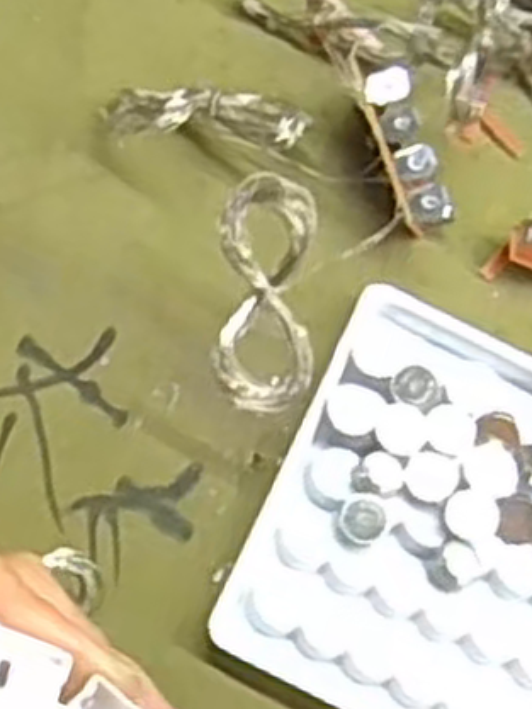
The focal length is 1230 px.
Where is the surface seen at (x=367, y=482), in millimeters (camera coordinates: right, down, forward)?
(23, 29, 287)

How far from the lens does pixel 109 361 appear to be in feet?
0.952

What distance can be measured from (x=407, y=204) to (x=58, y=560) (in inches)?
4.54

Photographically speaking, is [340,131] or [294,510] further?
[340,131]

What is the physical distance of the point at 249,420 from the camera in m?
0.292

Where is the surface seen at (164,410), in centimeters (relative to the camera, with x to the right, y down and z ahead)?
(-2.4, 1.3, 29.0)

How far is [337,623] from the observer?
28.3 centimetres

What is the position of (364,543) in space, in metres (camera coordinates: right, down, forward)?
(0.022, 0.043, 0.287)

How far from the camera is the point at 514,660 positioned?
0.941ft

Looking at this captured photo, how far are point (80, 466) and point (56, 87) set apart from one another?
0.096 m

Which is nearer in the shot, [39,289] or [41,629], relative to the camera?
[41,629]

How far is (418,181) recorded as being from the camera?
0.968 feet

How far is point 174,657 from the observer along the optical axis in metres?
0.277

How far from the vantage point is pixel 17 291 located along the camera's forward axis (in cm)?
29.0

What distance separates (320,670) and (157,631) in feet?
0.122

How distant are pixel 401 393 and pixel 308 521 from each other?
3.7 cm

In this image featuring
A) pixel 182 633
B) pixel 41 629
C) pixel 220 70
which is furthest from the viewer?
pixel 220 70

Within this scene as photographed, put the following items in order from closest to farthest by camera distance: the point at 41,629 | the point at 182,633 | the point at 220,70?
the point at 41,629
the point at 182,633
the point at 220,70

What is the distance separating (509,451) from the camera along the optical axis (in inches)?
11.56

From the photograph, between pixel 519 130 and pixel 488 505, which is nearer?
pixel 488 505

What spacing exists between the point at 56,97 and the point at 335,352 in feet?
0.310

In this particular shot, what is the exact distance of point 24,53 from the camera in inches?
12.03

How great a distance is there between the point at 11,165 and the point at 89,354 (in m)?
0.051
